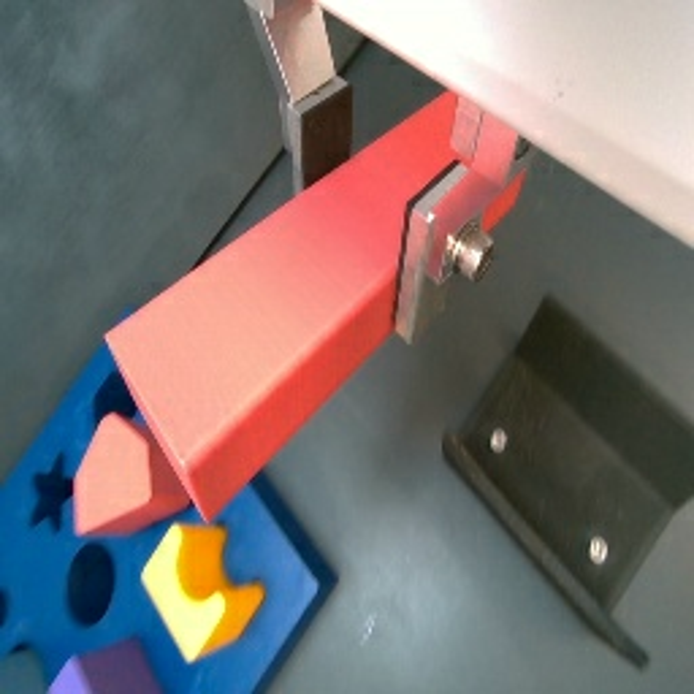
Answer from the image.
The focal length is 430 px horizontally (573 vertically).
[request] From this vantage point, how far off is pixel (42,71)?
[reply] roughly 32.2cm
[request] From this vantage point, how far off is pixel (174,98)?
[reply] roughly 35.7cm
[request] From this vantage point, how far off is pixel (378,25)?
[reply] roughly 8.4cm
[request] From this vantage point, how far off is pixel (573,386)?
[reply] roughly 28.1cm
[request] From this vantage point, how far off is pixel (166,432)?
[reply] roughly 9.7cm
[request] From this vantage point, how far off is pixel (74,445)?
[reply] roughly 33.0cm
